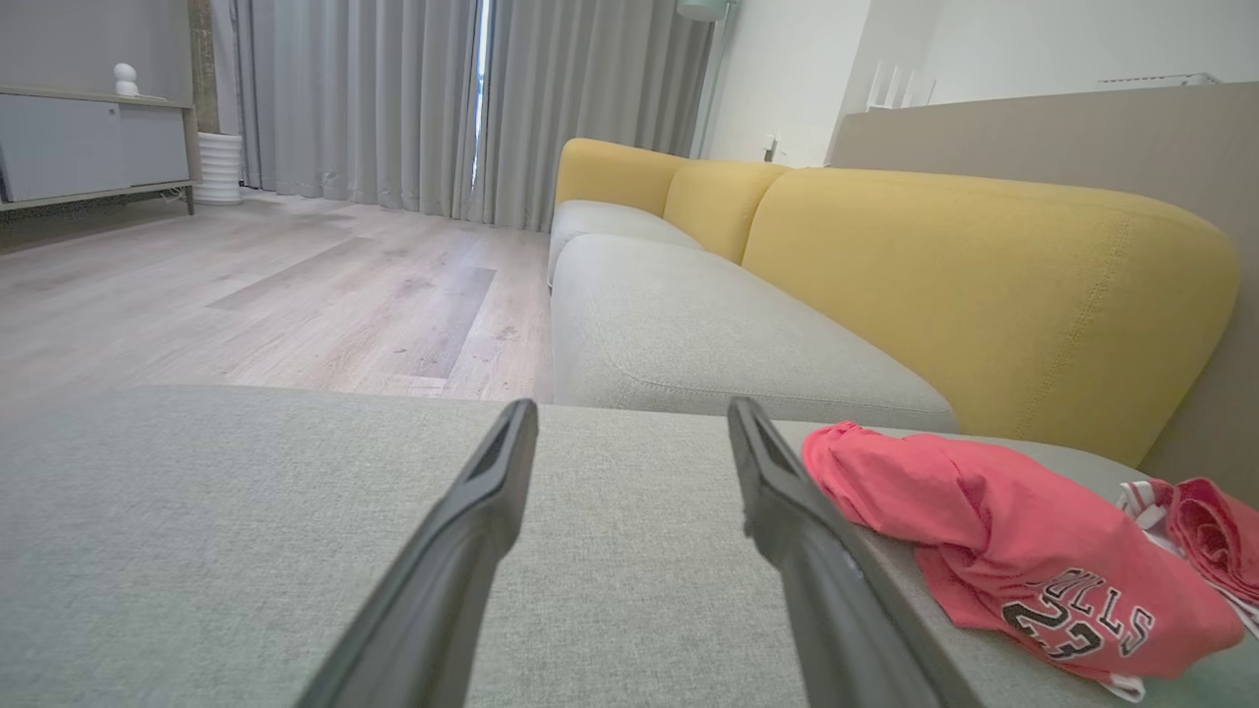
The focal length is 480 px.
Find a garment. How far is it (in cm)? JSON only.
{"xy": [1047, 571], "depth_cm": 21.6}
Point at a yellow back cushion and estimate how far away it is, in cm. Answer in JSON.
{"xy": [1043, 293], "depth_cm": 65.7}
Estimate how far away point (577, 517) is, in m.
0.270
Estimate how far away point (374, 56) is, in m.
2.885
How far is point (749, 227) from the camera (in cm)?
164.8
